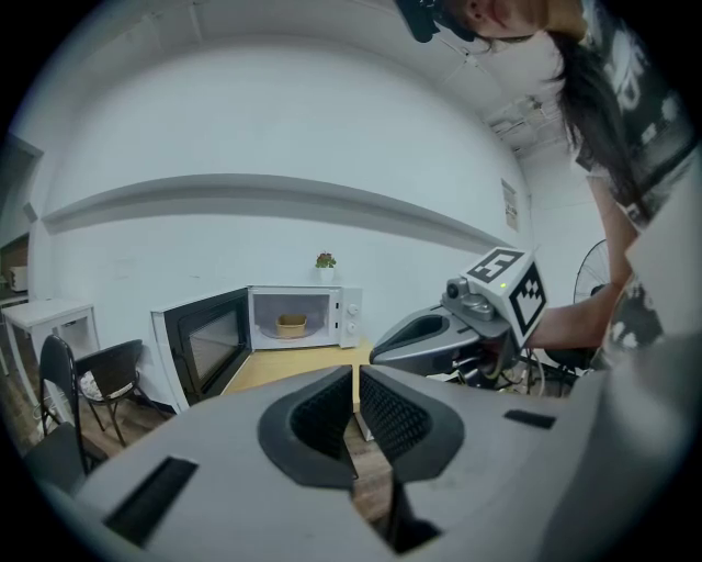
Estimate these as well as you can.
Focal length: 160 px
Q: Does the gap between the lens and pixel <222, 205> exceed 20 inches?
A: yes
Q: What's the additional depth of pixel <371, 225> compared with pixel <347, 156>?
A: Pixel <371, 225> is 9.5 inches farther back.
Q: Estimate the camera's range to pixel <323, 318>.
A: Maybe 28.6 inches.
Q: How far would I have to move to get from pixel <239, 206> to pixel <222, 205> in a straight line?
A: They're about 4.2 inches apart.
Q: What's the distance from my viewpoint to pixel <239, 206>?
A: 30.2 inches or so.
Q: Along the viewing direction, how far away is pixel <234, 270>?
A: It's 30.7 inches away.
